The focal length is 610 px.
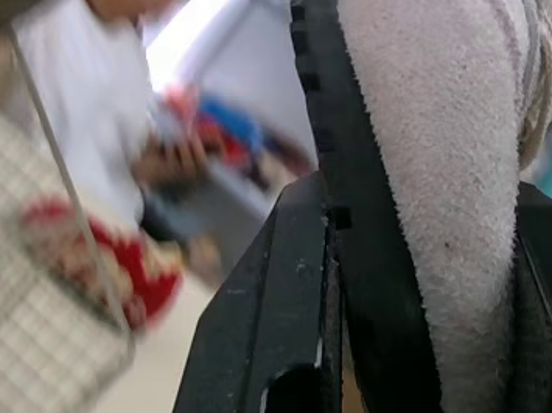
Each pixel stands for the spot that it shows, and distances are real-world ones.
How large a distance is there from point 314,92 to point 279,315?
0.032 m

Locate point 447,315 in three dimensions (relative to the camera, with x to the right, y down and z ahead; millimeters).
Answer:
(19, 12, 67)

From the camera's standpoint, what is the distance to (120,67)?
107.9cm

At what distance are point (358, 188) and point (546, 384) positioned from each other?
1.16 inches

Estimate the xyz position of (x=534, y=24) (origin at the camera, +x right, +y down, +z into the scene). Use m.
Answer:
(0.037, -0.026, 0.083)

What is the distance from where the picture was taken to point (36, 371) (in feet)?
1.451

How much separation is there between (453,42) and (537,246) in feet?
0.087

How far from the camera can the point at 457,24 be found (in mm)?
73

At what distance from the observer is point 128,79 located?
109.8 centimetres

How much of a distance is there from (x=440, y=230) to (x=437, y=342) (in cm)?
1.2

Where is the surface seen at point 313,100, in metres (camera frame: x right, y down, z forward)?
(0.005, -0.014, 0.081)

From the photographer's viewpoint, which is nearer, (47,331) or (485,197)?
(485,197)

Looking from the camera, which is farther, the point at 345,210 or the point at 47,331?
the point at 47,331

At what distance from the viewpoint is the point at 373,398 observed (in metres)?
0.072

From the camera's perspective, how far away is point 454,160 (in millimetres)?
68

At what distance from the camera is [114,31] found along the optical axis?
106.1cm

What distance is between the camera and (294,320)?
0.207 feet

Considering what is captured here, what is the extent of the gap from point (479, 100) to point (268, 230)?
30mm

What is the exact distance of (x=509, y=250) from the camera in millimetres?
68

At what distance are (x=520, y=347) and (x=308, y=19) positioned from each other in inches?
2.18

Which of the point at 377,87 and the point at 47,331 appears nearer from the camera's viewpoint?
the point at 377,87
